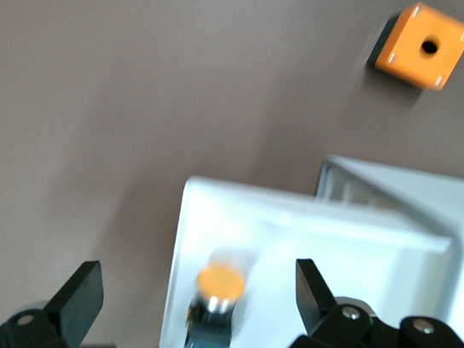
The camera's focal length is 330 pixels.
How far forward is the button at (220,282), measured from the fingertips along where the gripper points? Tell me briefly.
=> I'd say 3.4 in.
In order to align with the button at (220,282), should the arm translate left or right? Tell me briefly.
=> I'd say right.
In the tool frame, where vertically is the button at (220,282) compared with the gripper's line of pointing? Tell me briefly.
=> A correction of 2.3 in down.
